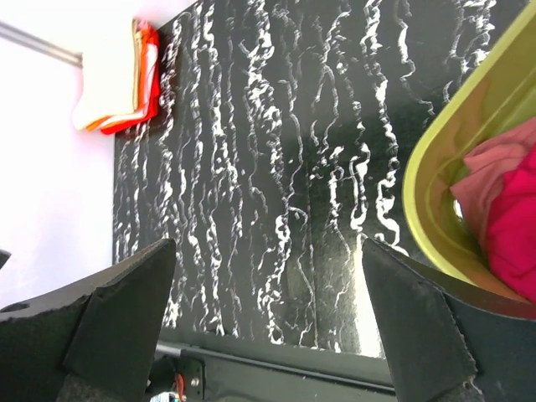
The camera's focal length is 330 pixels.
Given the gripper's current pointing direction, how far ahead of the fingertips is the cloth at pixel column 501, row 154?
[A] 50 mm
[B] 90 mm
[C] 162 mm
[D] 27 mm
C
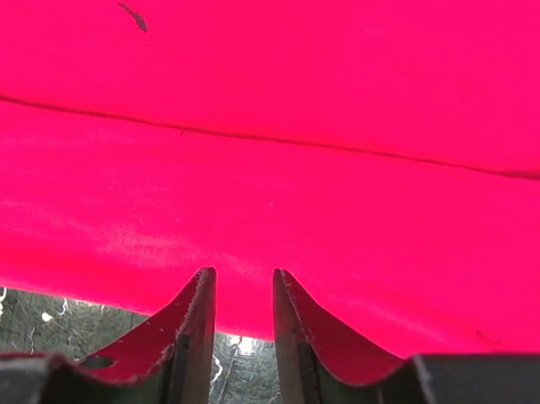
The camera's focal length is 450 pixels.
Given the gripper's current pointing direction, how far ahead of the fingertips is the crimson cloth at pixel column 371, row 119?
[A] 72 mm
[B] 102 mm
B
